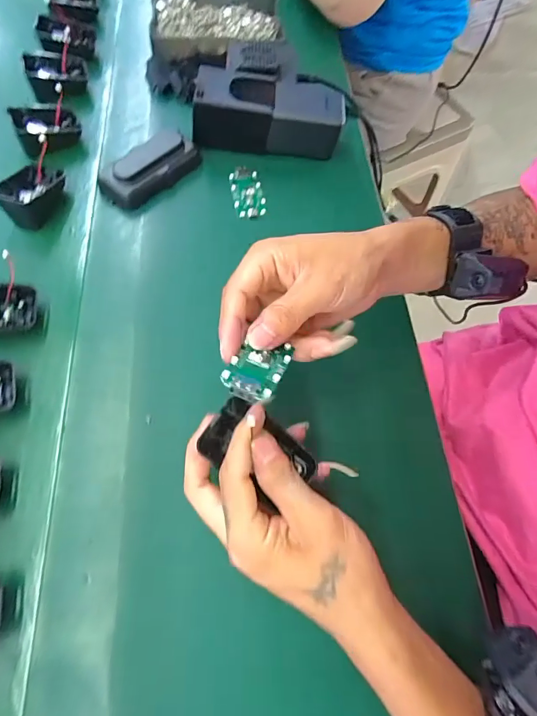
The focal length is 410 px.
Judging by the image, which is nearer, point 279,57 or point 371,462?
point 371,462

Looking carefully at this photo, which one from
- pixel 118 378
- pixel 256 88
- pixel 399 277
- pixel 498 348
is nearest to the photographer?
pixel 399 277

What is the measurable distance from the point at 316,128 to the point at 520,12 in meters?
2.258

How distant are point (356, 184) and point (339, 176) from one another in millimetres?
20

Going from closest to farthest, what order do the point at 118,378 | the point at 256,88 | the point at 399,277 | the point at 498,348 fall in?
the point at 399,277
the point at 118,378
the point at 256,88
the point at 498,348

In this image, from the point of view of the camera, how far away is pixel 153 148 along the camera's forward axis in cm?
38.4

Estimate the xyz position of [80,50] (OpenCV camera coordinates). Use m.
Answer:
(-0.241, -0.391, 0.454)

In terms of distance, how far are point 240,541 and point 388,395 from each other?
0.639 ft

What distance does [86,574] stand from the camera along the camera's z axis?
27.9 centimetres

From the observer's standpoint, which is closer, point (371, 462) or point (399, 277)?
point (399, 277)

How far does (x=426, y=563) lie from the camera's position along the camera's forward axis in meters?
0.321

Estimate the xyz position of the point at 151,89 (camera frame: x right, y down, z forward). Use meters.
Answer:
(-0.143, -0.323, 0.442)

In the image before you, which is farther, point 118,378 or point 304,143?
point 304,143

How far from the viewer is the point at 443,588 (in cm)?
31.0

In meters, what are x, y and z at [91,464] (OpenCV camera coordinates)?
(-0.136, 0.077, 0.304)

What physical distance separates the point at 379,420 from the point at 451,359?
0.149 meters

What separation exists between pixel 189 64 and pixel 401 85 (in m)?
0.393

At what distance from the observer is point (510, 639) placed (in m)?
0.251

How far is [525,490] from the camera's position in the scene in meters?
0.389

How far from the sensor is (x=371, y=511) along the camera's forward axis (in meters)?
0.346

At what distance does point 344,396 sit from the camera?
369mm

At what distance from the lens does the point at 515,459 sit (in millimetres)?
394

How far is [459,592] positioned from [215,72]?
49.2 cm
